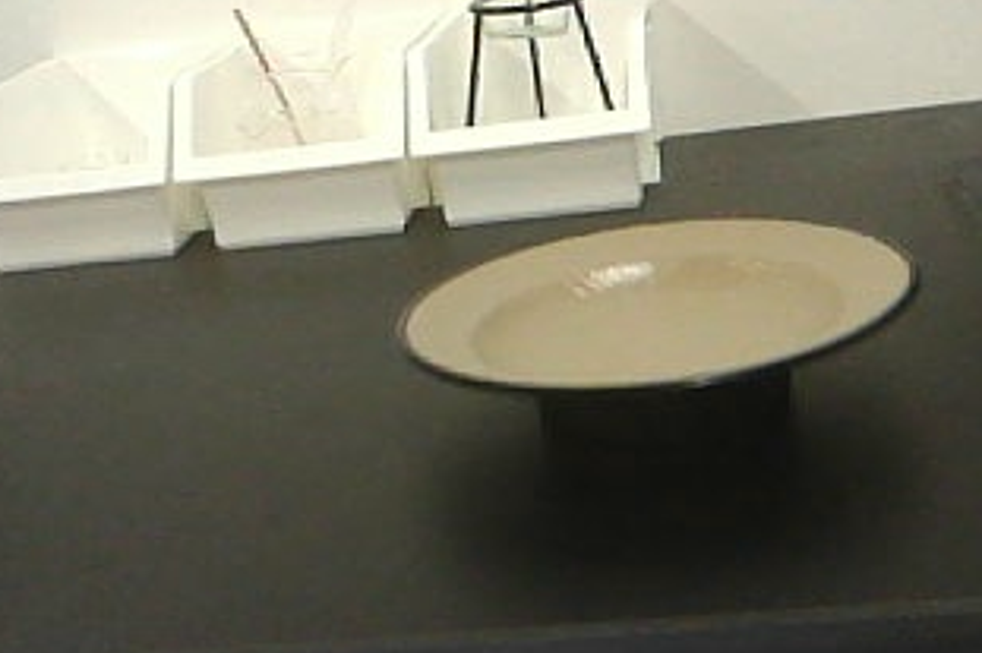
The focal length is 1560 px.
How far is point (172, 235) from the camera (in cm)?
105.2
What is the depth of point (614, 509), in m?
0.60
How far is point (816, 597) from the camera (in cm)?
52.0
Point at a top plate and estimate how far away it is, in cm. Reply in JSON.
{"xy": [677, 301], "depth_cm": 70.3}
